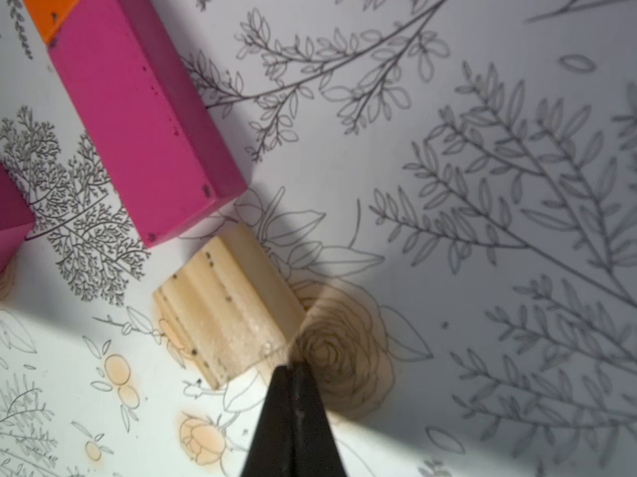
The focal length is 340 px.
The span of the wood cube at [227, 302] from edge to edge is thirty-two millimetres.
Relative to the camera, the wood cube at [227, 302] sits at a depth of eighty-five millimetres.
